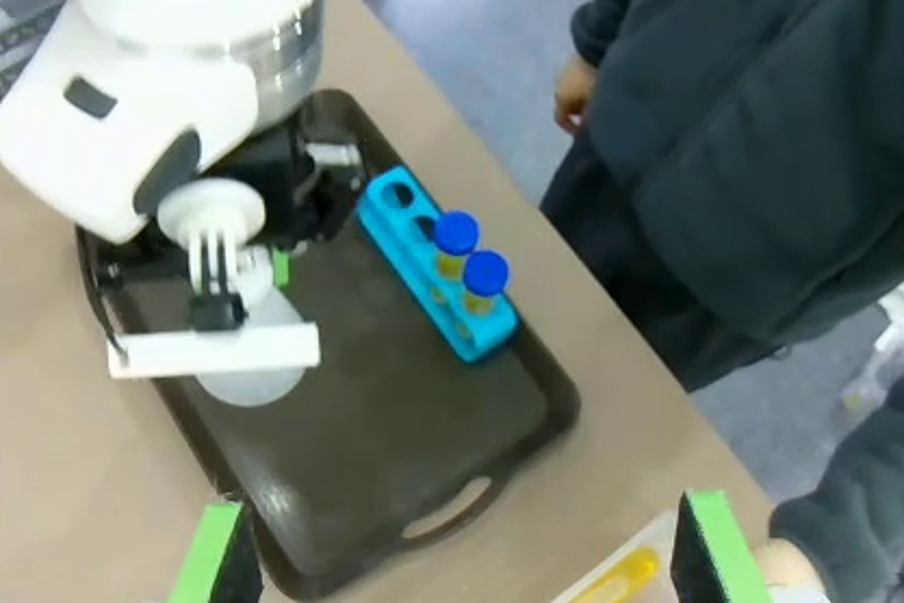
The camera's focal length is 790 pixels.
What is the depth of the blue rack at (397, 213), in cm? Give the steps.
True span: about 17.4 cm
Edges: (370, 181), (497, 346)
Span in pixels = sqrt((497 - 370)^2 + (346 - 181)^2) = 208 px
Depth = focal length * true span / span in pixels = 790 * 17.4 / 208 = 66.1 cm
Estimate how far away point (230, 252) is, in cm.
29.0
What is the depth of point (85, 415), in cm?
60.8
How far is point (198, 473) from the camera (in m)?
0.60
